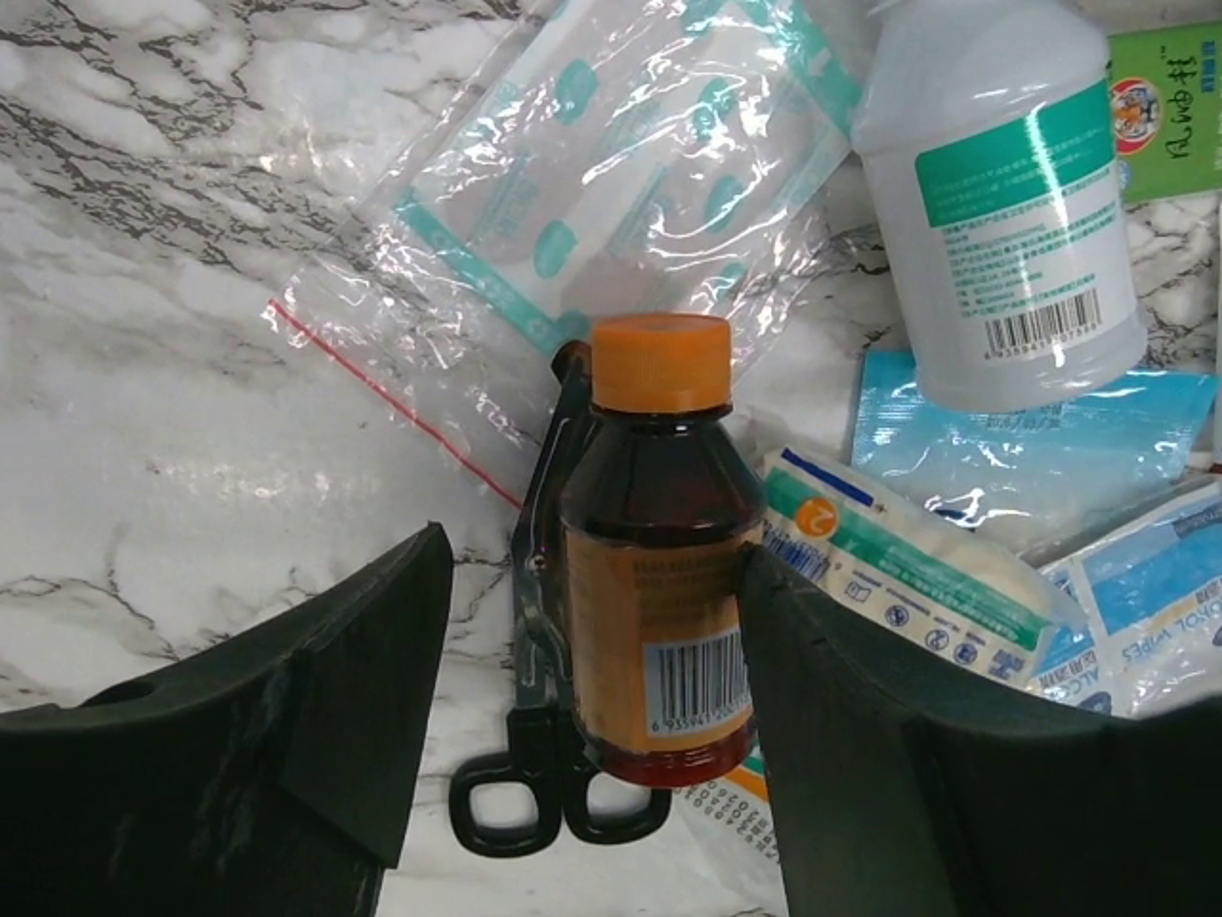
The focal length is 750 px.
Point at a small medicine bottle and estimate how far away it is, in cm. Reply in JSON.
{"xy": [663, 501], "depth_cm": 14.4}
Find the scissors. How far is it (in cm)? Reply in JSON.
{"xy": [545, 759], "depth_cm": 20.2}
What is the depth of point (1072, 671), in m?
0.195
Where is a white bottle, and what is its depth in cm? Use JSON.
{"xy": [982, 132], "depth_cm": 13.0}
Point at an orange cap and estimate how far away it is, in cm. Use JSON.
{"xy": [659, 363], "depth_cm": 14.1}
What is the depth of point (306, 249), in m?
0.159
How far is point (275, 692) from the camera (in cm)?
7.6
